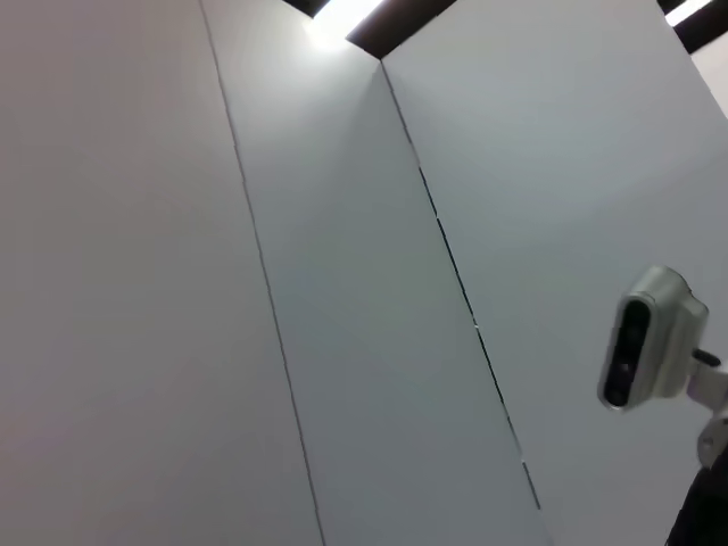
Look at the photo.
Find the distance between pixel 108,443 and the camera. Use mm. I'd say 496 mm.
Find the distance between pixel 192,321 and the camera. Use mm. I'd say 612 mm.
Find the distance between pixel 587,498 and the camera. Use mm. I'd say 886 mm.
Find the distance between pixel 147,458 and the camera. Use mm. I'd say 515 mm.
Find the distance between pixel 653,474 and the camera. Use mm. I'd say 838 mm.
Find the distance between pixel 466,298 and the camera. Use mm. I'd say 1056 mm.
